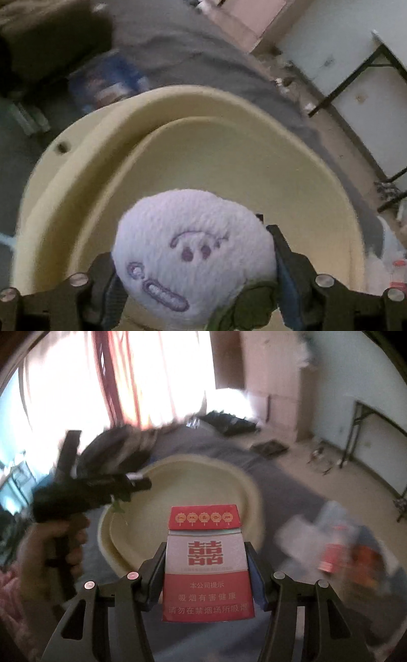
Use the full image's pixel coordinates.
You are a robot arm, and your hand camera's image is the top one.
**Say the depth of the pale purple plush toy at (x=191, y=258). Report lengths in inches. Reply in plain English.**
From the lens, the pale purple plush toy at (x=191, y=258) is about 2.9 in away.

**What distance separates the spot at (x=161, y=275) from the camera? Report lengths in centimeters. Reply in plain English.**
The camera is separated from the spot at (x=161, y=275) by 7.3 cm.

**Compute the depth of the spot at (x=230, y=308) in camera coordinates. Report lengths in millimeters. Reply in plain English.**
Along the camera's viewing axis, the spot at (x=230, y=308) is 73 mm out.

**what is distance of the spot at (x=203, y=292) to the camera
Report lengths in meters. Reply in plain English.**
The distance between the lens and the spot at (x=203, y=292) is 0.071 m.

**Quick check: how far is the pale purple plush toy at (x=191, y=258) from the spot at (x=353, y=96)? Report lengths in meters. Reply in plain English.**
distance from the pale purple plush toy at (x=191, y=258) to the spot at (x=353, y=96) is roughly 1.994 m

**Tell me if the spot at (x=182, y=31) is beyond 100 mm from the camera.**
Yep

